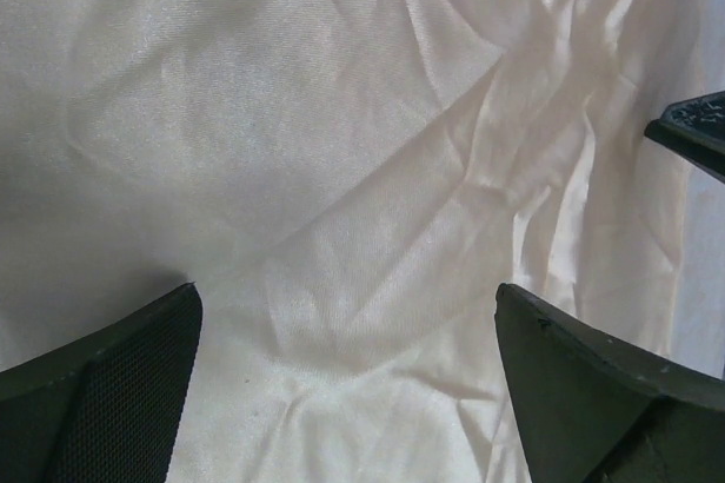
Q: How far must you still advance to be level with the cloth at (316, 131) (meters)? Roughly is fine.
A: 0.05 meters
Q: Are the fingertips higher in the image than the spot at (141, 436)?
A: yes
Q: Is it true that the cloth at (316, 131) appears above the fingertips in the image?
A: yes
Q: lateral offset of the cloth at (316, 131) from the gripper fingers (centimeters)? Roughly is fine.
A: left 1 centimeter
